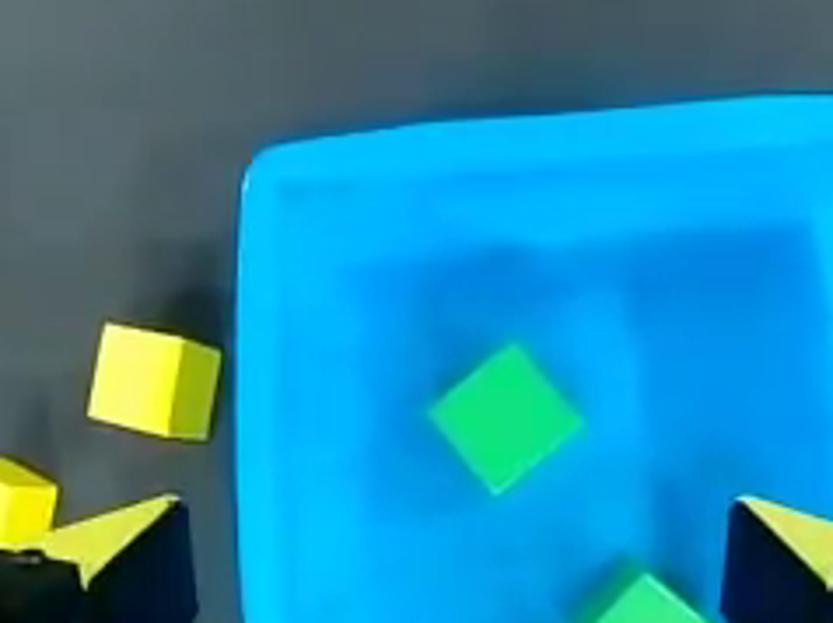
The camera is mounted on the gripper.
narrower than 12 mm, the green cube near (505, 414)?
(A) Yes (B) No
(B)
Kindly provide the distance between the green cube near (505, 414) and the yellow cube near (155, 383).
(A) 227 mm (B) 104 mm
(B)
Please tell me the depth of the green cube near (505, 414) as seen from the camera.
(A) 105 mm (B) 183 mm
(B)
